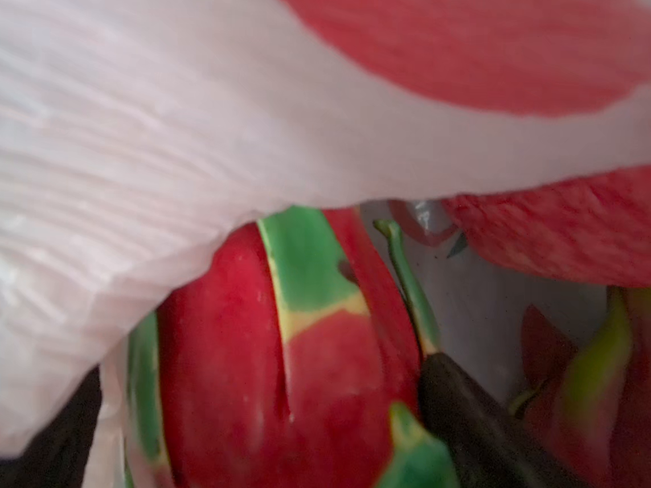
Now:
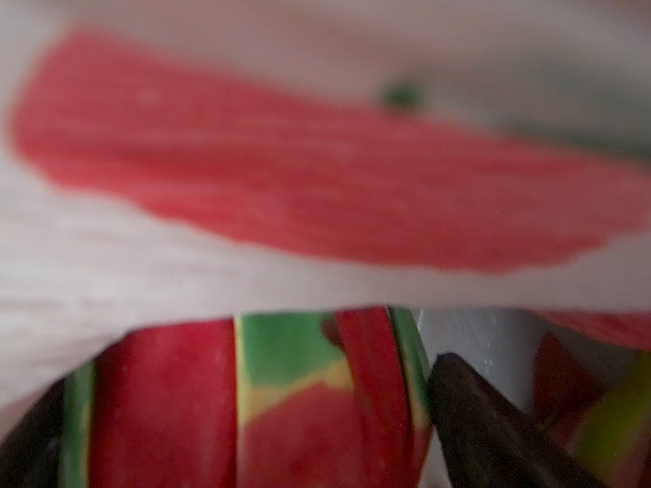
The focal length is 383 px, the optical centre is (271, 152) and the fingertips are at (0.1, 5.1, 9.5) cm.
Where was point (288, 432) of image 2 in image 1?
[322, 348]
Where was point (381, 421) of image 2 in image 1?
[395, 344]
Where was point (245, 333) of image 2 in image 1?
[279, 273]
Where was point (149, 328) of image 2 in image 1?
[198, 285]
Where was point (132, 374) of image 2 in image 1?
[190, 322]
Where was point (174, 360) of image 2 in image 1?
[223, 305]
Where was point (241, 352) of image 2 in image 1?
[278, 287]
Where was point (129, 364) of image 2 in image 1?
[185, 316]
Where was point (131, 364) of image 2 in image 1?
[187, 315]
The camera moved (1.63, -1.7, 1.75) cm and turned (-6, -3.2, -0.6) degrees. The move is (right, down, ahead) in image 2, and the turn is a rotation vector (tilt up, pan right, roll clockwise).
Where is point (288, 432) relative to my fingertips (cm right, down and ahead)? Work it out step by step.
Same point in image 1: (322, 348)
Lens distortion: small
With the camera's turn undone = (322, 348) rotated by (6, 3.2, 0.6) degrees = (339, 302)
Disparity in y = 302 − 432 = -130 px
Pixels from centre = 302 − 152 = 150 px
Depth = (focal length × move down − pixels from centre × move ahead) ÷ disparity = (383 × (-1.7) − 150 × 1.75) ÷ (-130) = (-651.1 − 262.5) ÷ (-130) = -913.6 ÷ (-130) = 7.0 cm
Right of the camera ≈ 0.3 cm
Down from the camera ≈ 4.8 cm
From the fingertips = (right, down, depth) − fingertips = (0.3, 4.8, 7.0) − (0.1, 5.1, 9.5) = (0.2, -0.3, -2.5) cm
Between the fingers? maybe
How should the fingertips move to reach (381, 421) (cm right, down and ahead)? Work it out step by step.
Same point in image 1: (395, 344)
Lens distortion: small
With the camera's turn undone = (395, 344) rotated by (6, 3.2, 0.6) degrees = (411, 301)
Disparity in y = 301 − 421 = -120 px
Pixels from centre = 301 − 152 = 149 px
Depth = (focal length × move down − pixels from centre × move ahead) ÷ disparity = (383 × (-1.7) − 149 × 1.75) ÷ (-120) = (-651.1 − 260.75) ÷ (-120) = -911.85 ÷ (-120) = 7.6 cm
Right of the camera ≈ 2.2 cm
Down from the camera ≈ 5.0 cm
From the fingertips = (right, down, depth) − fingertips = (2.2, 5.0, 7.6) − (0.1, 5.1, 9.5) = (2.1, -0.1, -1.9) cm
Between the fingers? maybe
